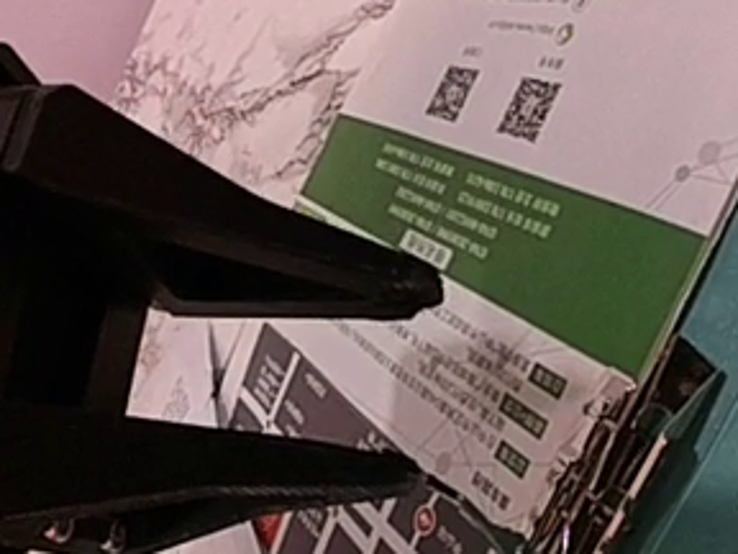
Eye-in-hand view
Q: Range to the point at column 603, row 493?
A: Somewhere near 19.4 cm.
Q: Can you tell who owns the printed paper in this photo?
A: No, the photo can't show that
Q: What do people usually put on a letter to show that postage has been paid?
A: A postage stamp
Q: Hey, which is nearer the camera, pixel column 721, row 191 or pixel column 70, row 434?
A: Pixel column 70, row 434, it seems.
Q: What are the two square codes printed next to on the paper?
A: A green printed band
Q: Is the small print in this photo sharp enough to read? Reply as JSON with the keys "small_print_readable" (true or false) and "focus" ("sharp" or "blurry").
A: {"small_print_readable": false, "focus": "blurry"}
